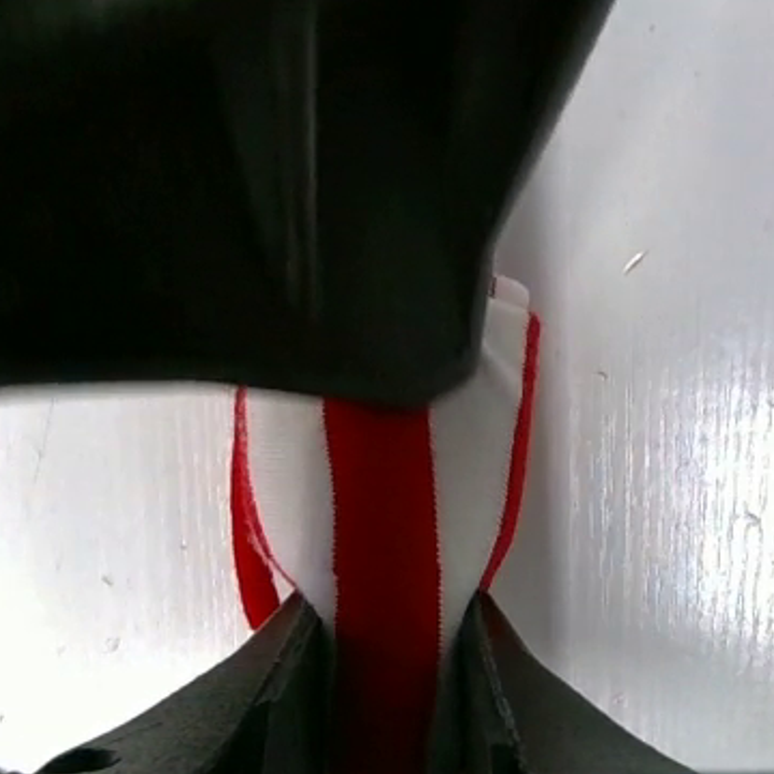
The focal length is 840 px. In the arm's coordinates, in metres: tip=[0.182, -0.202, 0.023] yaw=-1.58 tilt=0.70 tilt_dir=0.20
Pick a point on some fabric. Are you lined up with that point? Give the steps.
Fabric: pixel (373, 510)
Spot straight below the gripper: (399, 606)
Gap right in the picture ~ 0.002 m
Gap up in the picture ~ 0.022 m
Picture right, in the arm's axes = (cos(yaw), sin(yaw)) = (cos(-1.58), sin(-1.58)) = (-0.009, -1.000)
Picture up, in the arm's axes = (-sin(yaw), cos(yaw)) = (1.000, -0.009)
Move = gap right * picture right + gap up * picture up = 0.002 * (-0.009, -1.000) + 0.022 * (1.000, -0.009) = (0.022, -0.002) m
New position = tip + move = (0.182, -0.202) + (0.022, -0.002) = (0.204, -0.204) m
Distance to move = sqrt(0.022**2 + (-0.002)**2) = 0.022 m
Lined up (within 0.02 m)? 0.022 >= 0.02, so no
